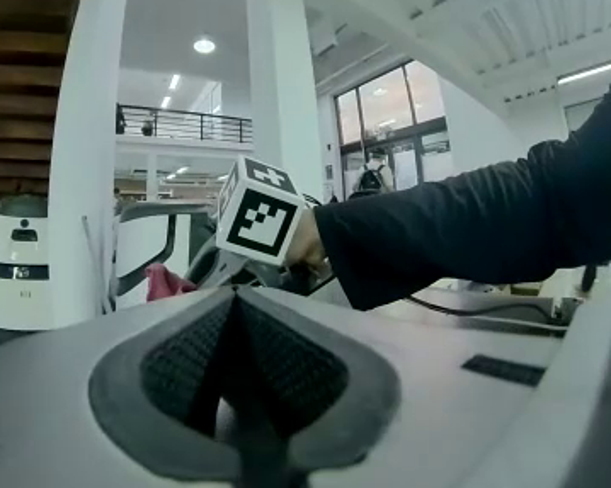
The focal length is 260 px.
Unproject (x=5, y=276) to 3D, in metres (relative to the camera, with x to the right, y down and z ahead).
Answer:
(-1.680, 0.366, 0.931)

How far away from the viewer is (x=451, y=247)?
0.267 metres

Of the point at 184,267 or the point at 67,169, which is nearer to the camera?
the point at 67,169

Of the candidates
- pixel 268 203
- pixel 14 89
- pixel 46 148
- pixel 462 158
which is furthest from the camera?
pixel 462 158

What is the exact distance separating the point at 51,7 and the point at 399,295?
2.097 metres

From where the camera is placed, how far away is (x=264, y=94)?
1.016 meters

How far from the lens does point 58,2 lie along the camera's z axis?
59.3 centimetres

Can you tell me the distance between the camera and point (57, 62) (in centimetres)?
91.5

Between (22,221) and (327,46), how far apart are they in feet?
20.861

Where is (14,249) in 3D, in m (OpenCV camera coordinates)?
(-1.638, 0.187, 0.945)

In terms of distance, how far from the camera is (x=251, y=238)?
20.9cm

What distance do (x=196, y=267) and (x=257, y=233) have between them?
0.121m

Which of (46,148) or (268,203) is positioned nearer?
(268,203)

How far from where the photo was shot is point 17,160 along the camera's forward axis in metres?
1.360

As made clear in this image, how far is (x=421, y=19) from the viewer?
1.746 metres

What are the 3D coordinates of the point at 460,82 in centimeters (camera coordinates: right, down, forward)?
(212.2, -185.3, 279.0)

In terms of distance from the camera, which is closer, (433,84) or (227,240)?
(227,240)

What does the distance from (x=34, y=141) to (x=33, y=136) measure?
163 mm

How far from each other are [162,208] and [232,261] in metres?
1.127

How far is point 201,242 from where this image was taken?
128.0 cm

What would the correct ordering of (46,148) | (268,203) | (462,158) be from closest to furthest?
(268,203) → (46,148) → (462,158)

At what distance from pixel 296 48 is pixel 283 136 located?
46.9cm

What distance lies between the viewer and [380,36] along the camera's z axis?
1.729 metres
